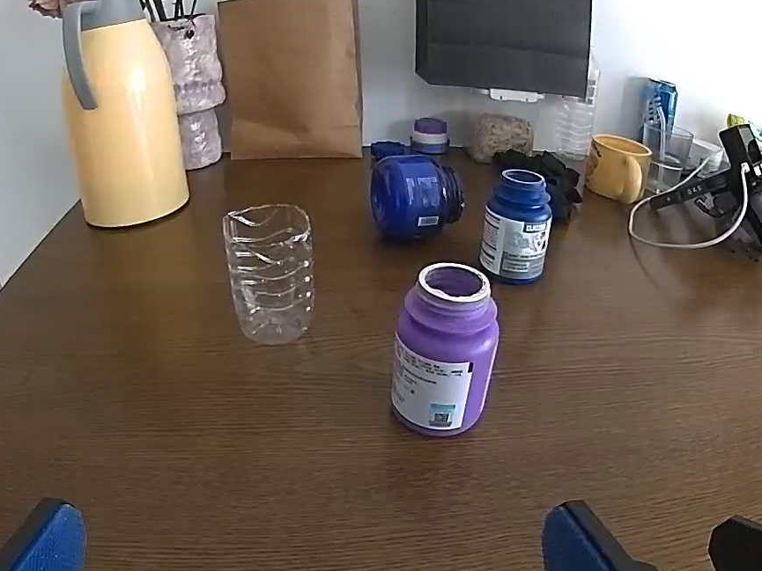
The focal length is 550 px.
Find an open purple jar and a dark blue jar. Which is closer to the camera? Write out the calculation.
Open purple jar: pixel (441, 350), depth ≈ 29.2 cm
Dark blue jar: pixel (413, 198), depth ≈ 50.5 cm
Compare the depths: 29.2 < 50.5
Answer: open purple jar
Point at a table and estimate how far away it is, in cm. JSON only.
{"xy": [228, 542], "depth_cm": 26.8}
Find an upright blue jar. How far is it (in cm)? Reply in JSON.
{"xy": [516, 226], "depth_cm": 43.6}
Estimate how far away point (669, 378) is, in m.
0.363
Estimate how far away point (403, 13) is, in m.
0.688
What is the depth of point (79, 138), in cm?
53.9
